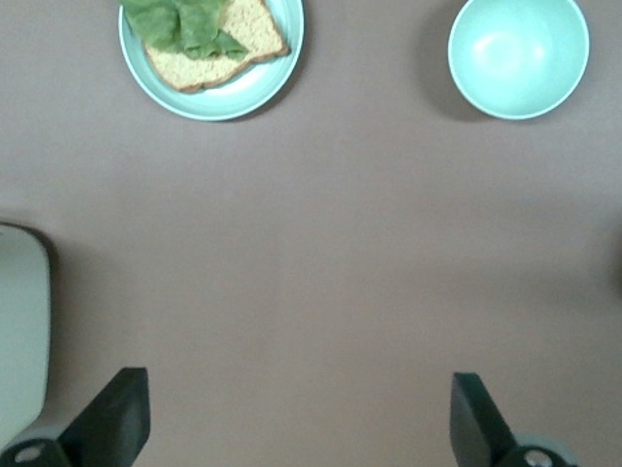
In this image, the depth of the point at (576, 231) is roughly 557 mm.
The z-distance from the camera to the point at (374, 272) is 588 mm.
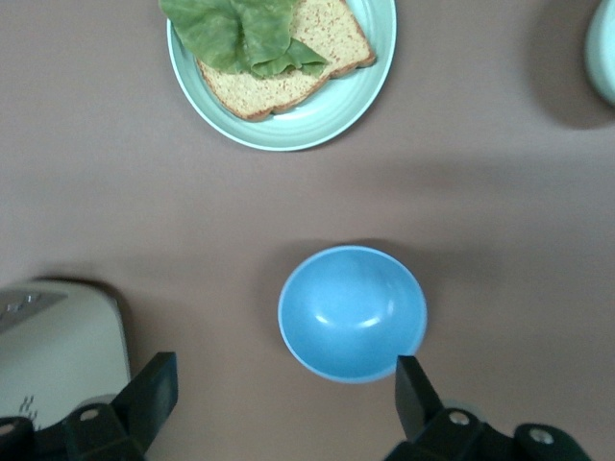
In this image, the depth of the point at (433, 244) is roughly 375 mm.
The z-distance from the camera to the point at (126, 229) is 397 mm.
